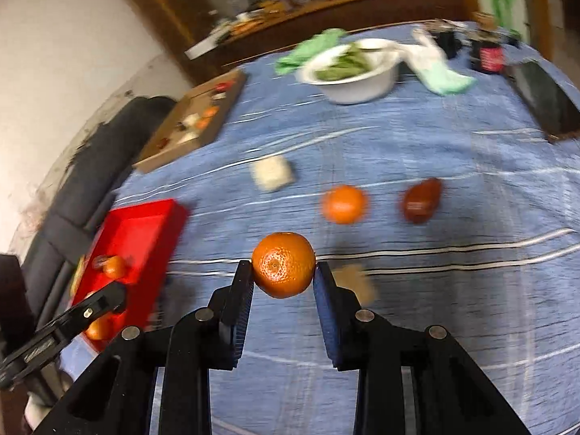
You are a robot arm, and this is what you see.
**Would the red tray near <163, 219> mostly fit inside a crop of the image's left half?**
Yes.

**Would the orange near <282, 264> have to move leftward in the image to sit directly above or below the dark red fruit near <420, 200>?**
No.

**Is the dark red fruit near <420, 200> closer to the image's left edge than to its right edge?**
No.

